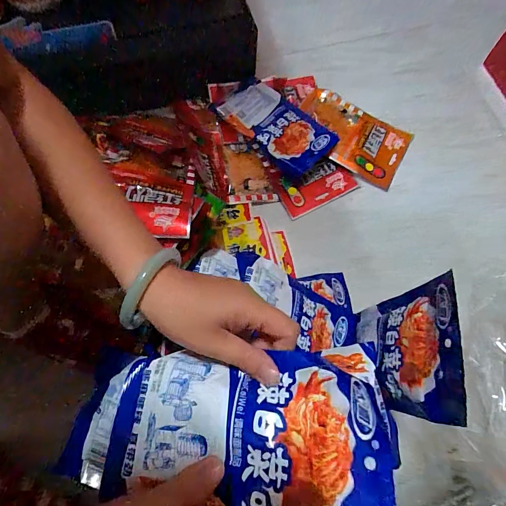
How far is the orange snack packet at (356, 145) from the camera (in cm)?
64.2
